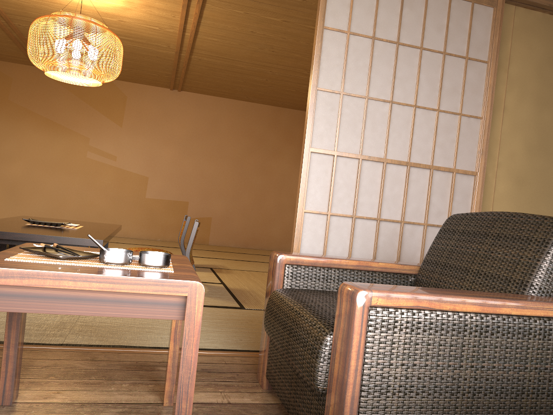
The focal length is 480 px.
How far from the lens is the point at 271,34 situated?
494 cm

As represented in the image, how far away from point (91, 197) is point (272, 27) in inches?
172

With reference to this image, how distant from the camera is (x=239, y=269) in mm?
5354

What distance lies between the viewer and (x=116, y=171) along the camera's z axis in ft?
25.3

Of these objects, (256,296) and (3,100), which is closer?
(256,296)

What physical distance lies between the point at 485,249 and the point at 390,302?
69 cm

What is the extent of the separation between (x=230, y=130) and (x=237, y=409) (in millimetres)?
6861

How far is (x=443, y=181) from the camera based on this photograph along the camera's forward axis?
370cm

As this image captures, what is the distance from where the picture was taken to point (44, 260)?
1202 mm

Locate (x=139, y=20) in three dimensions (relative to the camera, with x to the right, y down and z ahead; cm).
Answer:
(-142, -203, 495)

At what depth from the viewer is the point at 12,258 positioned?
1175 mm

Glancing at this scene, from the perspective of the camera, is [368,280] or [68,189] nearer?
[368,280]

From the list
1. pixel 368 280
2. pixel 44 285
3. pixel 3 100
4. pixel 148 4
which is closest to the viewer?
pixel 44 285

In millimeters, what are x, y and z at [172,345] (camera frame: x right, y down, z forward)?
(-348, 428, 1595)

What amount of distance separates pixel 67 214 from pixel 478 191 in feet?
21.8

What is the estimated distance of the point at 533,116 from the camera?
2.66 meters

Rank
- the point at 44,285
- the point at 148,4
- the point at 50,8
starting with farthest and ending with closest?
the point at 50,8
the point at 148,4
the point at 44,285

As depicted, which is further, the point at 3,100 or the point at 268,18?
the point at 3,100

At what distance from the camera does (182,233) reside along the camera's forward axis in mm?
5084

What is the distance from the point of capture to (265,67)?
610 centimetres

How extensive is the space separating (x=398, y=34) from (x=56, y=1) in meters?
3.79

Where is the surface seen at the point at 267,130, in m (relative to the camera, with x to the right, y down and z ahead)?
(-0.16, -1.50, 8.29)

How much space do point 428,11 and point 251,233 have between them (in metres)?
5.21
